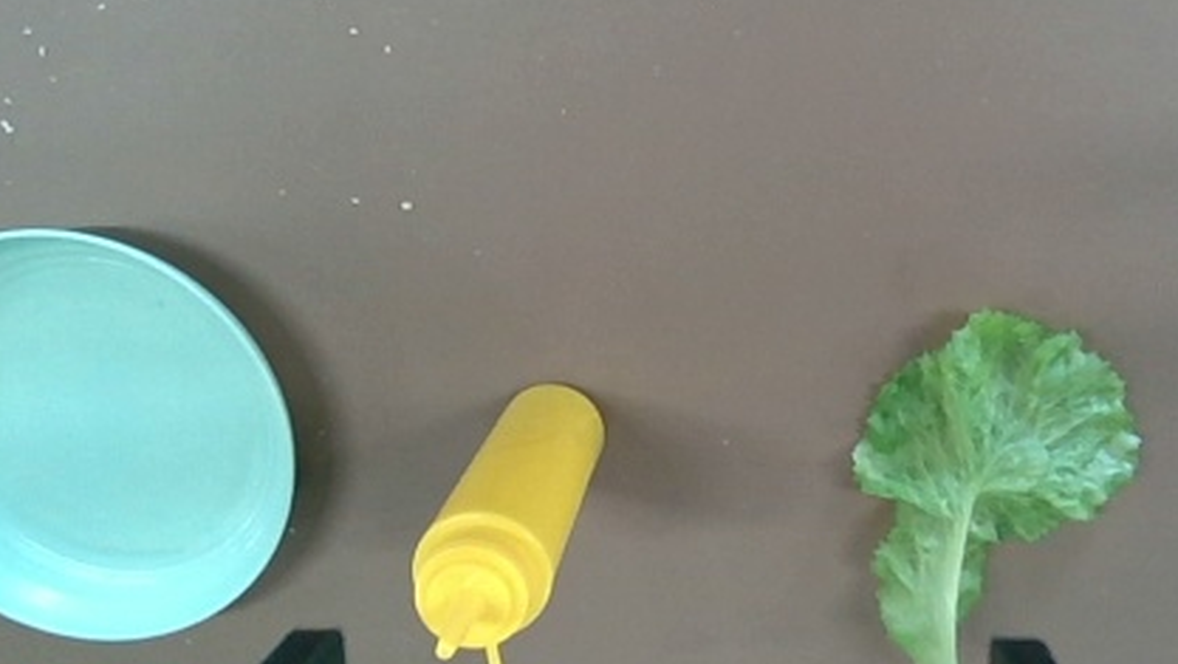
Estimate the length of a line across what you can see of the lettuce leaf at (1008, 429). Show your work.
Real size ≈ 14.2 cm
Opposite edges: (879, 586), (1081, 342)
Size in the image = √((1081 - 879)² + (586 - 342)²) = 317 px
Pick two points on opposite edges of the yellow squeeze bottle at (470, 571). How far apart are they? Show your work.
Real size ≈ 4.7 cm
Opposite edges: (413, 562), (552, 585)
Size in the image = √((552 - 413)² + (585 - 562)²) = 141 px
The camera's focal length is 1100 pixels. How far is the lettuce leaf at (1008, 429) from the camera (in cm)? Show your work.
Distance = focal length × real size / size in the image = 1100 × 14.2 / 317 = 49.3 cm
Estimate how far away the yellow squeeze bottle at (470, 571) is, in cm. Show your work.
Distance = focal length × real size / size in the image = 1100 × 4.7 / 141 = 36.7 cm
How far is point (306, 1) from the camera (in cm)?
45.7
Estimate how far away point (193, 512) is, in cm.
51.4
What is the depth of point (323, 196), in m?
0.478
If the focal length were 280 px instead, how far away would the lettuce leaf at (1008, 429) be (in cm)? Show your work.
Distance = focal length × real size / size in the image = 280 × 14.2 / 317 = 12.5 cm
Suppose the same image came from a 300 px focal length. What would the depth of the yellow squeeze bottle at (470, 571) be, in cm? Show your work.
Distance = focal length × real size / size in the image = 300 × 4.7 / 141 = 10.0 cm
